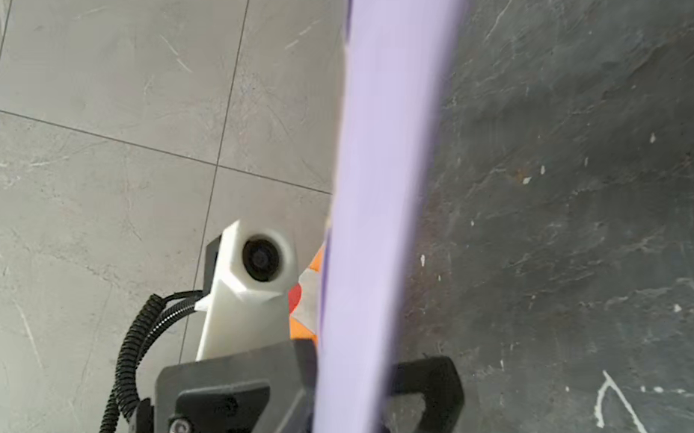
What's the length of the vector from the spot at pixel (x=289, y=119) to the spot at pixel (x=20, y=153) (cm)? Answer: 30.3 cm.
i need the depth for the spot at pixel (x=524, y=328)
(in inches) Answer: 12.3 in.
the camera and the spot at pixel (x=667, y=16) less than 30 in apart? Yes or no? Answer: Yes.
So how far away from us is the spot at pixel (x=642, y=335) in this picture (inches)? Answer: 9.6 in.
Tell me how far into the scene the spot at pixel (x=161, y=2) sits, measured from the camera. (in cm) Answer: 57.4 cm.
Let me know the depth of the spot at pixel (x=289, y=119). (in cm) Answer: 62.0 cm.
